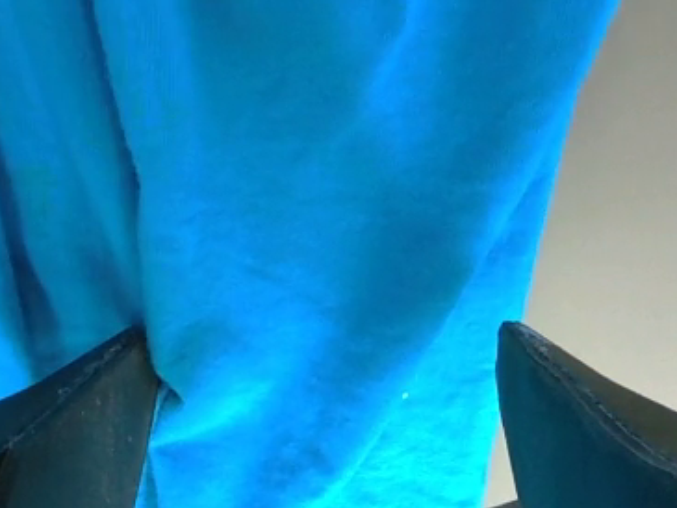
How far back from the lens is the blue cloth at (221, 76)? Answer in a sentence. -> I'd say 11.9 centimeters.
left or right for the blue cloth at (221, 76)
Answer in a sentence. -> That's left.
